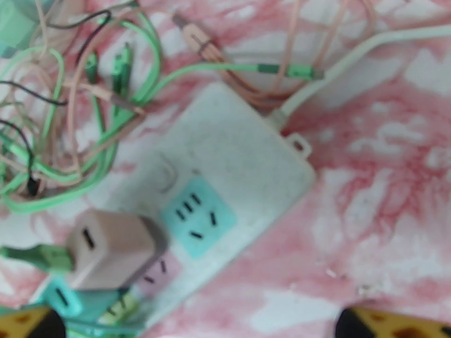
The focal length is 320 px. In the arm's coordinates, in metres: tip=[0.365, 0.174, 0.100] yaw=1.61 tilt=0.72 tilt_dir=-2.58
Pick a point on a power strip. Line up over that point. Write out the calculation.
Power strip: at (222, 176)
Spot straight below the gripper: (271, 281)
Gap right in the picture ≈ -0.019 m
Gap up in the picture ≈ 0.060 m
Picture right, in the arm's axes = (cos(yaw), sin(yaw)) = (cos(1.61), sin(1.61)) = (-0.039, 0.999)
Picture up, in the arm's axes = (-sin(yaw), cos(yaw)) = (-0.999, -0.039)
Move = gap right · picture right + gap up · picture up = -0.019 · (-0.039, 0.999) + 0.060 · (-0.999, -0.039) = (-0.059, -0.021) m
Target = tip + move = (0.365, 0.174) + (-0.059, -0.021) = (0.306, 0.153) m
Distance to move = √((-0.059)² + (-0.021)²) = 0.063 m
Lined up before moving (within 0.02 m)? 0.063 ≥ 0.02, so no
